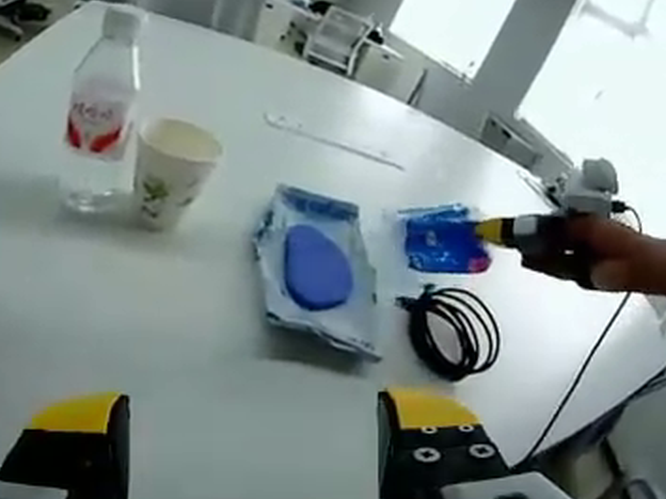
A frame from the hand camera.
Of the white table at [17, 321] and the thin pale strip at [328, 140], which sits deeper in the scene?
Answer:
My answer is the thin pale strip.
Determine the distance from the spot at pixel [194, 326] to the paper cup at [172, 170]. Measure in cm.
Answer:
12.1 cm
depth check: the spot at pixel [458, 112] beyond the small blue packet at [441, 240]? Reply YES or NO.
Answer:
YES
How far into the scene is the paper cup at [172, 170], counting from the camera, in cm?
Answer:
28.4 cm.
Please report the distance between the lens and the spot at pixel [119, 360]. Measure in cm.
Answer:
22.2 cm, roughly.
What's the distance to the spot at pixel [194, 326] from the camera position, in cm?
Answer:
I'd estimate 27.5 cm.
